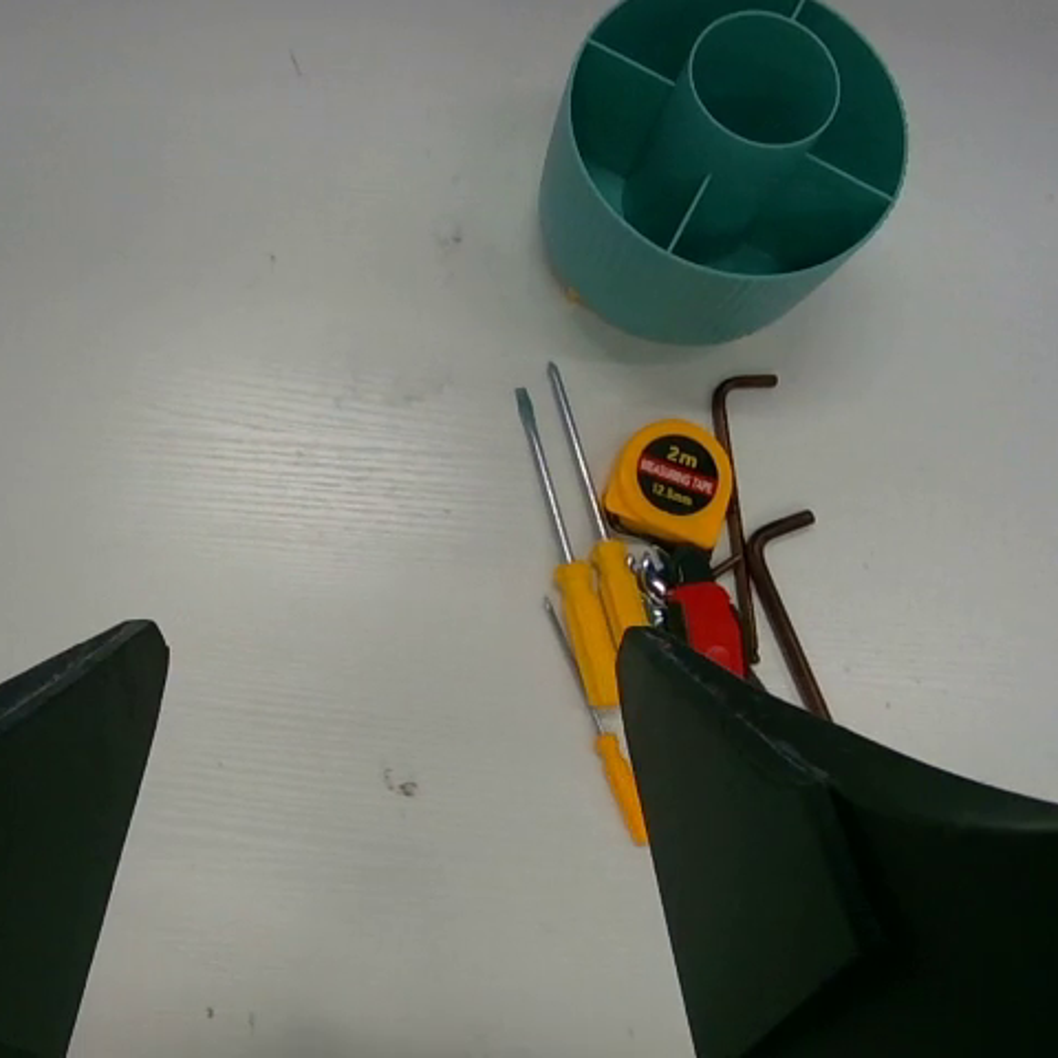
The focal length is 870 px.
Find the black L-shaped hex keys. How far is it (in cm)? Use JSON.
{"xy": [779, 530], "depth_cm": 41.7}
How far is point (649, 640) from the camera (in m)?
0.14
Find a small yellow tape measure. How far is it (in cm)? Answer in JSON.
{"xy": [666, 474], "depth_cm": 40.2}
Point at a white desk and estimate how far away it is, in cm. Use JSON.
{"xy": [166, 441], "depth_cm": 41.5}
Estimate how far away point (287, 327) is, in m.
0.43
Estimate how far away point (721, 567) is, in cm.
41.0
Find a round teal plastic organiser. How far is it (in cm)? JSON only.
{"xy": [673, 276], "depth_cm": 35.1}
